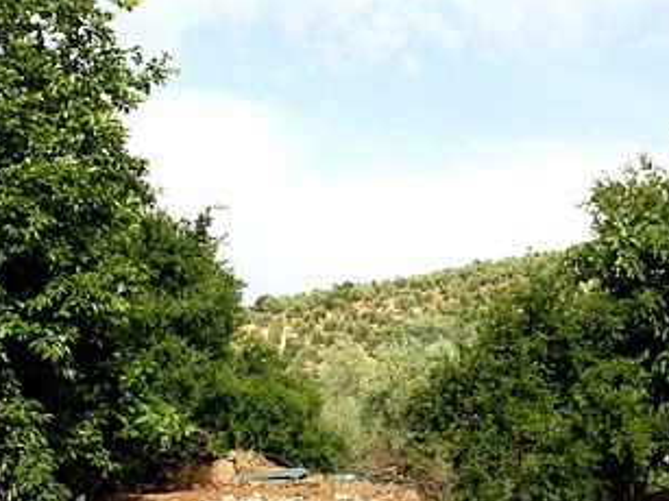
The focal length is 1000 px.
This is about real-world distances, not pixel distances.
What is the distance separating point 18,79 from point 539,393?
8.91 meters

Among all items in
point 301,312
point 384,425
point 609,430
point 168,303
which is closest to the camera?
point 609,430

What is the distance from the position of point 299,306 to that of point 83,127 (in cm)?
5143

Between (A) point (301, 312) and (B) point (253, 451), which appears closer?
(B) point (253, 451)

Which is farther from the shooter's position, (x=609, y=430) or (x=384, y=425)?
(x=384, y=425)

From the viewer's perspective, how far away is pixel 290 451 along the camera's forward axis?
29122 millimetres

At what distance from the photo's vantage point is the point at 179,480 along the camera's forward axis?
2695cm

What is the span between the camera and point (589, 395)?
14.0 metres

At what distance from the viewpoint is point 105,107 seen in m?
16.0

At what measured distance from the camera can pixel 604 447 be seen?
13.6m

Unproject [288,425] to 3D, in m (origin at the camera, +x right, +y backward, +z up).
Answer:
(-1.36, -28.98, -5.09)

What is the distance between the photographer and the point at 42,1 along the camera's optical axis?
15610mm

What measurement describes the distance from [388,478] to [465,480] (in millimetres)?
12320

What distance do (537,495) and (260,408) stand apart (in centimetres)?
1547

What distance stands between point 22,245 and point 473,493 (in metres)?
7.23

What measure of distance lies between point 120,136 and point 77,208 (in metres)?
1.70

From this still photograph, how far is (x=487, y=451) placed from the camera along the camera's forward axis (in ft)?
46.5

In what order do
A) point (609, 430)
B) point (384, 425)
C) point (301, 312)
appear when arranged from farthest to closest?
point (301, 312)
point (384, 425)
point (609, 430)

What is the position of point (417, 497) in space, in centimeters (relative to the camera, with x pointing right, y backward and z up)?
(193, -2433, -592)

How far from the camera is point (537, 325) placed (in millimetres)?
15109

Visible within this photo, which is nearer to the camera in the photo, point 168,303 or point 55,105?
point 55,105

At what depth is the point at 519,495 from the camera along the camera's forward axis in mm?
13733

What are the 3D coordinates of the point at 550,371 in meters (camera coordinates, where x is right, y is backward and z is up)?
(3.03, -14.79, -1.73)
